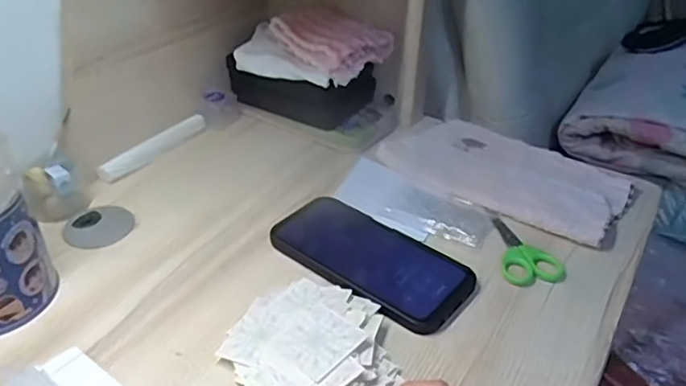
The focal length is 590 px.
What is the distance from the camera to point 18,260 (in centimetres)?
41.0

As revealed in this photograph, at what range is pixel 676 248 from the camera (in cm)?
83.9

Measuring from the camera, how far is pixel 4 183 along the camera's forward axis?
0.40 meters

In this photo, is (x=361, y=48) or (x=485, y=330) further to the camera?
(x=361, y=48)

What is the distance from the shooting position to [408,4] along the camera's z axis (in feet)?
1.99

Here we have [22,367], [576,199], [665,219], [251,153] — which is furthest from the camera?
[665,219]

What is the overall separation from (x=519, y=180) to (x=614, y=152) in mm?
381

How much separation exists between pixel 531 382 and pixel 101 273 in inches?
13.17

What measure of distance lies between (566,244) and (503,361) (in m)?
0.16

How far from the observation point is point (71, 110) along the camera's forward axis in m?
0.55

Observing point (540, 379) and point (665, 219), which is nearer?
point (540, 379)

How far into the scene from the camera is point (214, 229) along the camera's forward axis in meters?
0.53

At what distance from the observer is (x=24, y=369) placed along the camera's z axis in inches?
15.21

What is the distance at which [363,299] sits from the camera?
1.455 ft

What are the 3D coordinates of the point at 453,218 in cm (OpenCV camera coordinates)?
(9.8, 2.2, 52.5)

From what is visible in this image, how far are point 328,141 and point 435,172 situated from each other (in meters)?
0.12

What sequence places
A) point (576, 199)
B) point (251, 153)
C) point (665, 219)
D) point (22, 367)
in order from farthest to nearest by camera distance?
point (665, 219)
point (251, 153)
point (576, 199)
point (22, 367)

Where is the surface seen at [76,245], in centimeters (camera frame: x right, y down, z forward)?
(-22.7, 4.5, 50.4)

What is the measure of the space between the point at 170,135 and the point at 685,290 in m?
0.67

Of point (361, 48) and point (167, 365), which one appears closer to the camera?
point (167, 365)

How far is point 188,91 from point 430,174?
286mm

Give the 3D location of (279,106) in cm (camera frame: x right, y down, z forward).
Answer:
(-7.1, -9.8, 66.9)

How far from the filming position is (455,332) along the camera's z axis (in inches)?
16.67
